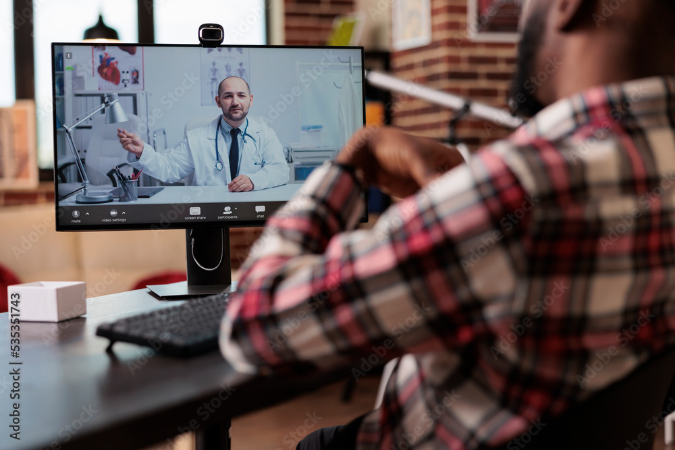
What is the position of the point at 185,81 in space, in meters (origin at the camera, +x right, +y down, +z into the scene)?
(-0.30, -0.29, 1.28)

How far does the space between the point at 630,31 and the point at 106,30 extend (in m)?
3.17

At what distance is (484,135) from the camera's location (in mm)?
3430

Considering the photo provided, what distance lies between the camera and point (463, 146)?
2809mm

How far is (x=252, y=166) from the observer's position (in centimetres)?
129

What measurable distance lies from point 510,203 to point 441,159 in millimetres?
232

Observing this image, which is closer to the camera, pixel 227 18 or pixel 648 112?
pixel 648 112

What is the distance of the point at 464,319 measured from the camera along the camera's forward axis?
1.80 feet

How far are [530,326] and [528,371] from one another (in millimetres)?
46

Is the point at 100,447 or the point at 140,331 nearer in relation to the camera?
the point at 100,447

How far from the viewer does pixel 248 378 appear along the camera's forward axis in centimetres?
66

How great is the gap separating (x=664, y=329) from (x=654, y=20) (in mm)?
300

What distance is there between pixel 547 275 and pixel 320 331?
0.20 meters

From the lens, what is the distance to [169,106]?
127 cm

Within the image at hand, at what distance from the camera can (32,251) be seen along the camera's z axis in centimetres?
301

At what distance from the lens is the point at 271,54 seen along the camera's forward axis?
131 cm

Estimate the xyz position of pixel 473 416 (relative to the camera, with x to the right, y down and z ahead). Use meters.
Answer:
(0.13, 0.18, 0.61)

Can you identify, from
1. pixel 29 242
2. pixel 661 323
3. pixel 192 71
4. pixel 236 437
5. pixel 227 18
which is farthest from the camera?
pixel 227 18

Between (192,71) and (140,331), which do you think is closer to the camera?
(140,331)

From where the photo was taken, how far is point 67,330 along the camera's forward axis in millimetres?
923

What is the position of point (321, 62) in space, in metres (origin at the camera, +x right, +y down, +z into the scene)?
(-0.03, -0.34, 1.33)

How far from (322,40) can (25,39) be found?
5.72ft

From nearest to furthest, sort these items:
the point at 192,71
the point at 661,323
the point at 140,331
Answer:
the point at 661,323 → the point at 140,331 → the point at 192,71
